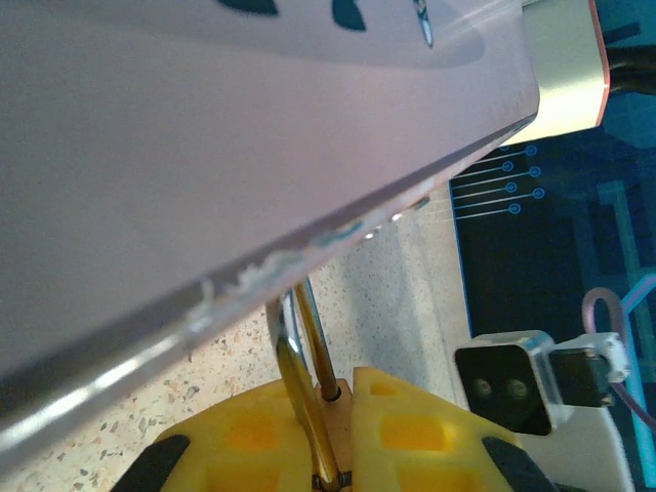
depth of pixel column 345, row 383 - 0.082 meters
direct distance pixel column 345, row 383–pixel column 86, row 439 - 0.076 meters
farther object (pixel column 328, row 416 | pixel column 604, row 32) - pixel column 604, row 32
distance from camera to pixel column 341, row 281 - 0.253 meters
pixel column 328, row 416–pixel column 397, row 284 distance - 0.280 meters
straight-line distance pixel column 341, row 281 to pixel column 561, row 240 - 0.521 meters
farther object (pixel column 397, row 284 | pixel column 86, row 439) - pixel column 397, row 284
pixel column 561, row 240 camera depth - 0.628 meters
